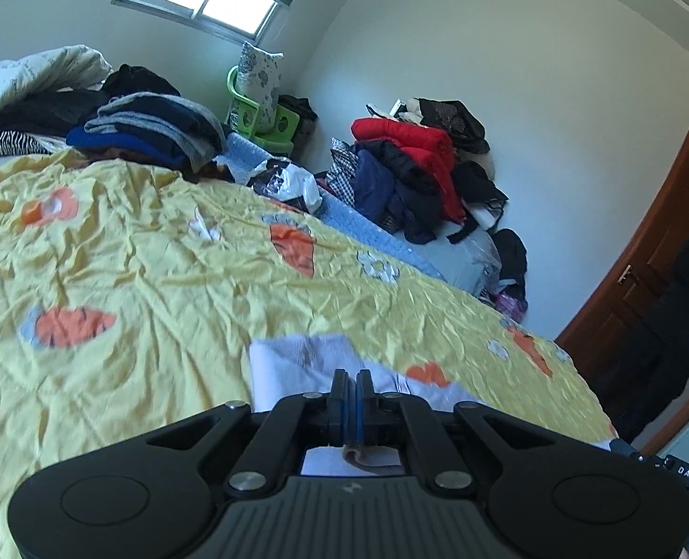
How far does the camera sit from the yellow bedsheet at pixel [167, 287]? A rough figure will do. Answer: 0.3 m
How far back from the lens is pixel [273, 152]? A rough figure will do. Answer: 2.0 m
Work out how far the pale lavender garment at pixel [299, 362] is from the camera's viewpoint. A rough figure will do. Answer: 0.3 m
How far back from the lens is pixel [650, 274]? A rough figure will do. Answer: 1.6 m
